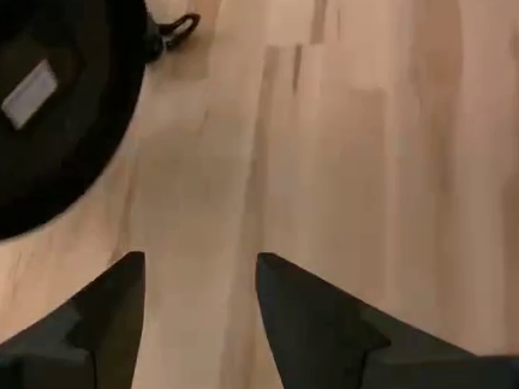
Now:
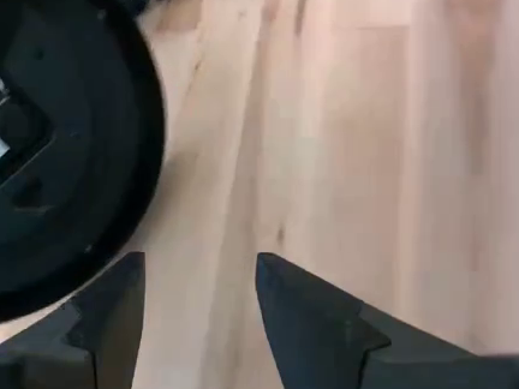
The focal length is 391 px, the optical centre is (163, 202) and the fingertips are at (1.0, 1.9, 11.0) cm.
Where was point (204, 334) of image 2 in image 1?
[223, 336]
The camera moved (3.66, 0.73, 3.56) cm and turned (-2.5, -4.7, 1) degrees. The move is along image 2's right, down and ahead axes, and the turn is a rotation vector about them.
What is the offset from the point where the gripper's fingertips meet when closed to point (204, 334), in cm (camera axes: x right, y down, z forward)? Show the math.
In image 1: (223, 336)
Lens distortion: small
With the camera's turn undone = (223, 336) rotated by (2.5, 4.7, -1) degrees = (257, 318)
Shift in x = 257 − 204 = 53 px
Pixels from centre = 257 − 163 = 94 px
Depth = (focal length × move right − pixels from centre × move ahead) ÷ shift = (391 × 3.66 − 94 × 3.56) ÷ 53 = (1431.06 − 334.64) ÷ 53 = 1096.42 ÷ 53 = 20.7 cm
Right of the camera = (x − centre x) × depth ÷ focal length = (204 − 163) × 20.7 ÷ 391 = 2.2 cm
Down from the camera = (y − centre y) × depth ÷ focal length = (334 − 202) × 20.7 ÷ 391 = 7.0 cm
From the fingertips = (right, down, depth) − fingertips = (2.2, 7.0, 20.7) − (1.0, 1.9, 11.0) = (1.2, 5.1, 9.7) cm
Would the fingertips close on that exact spot? no
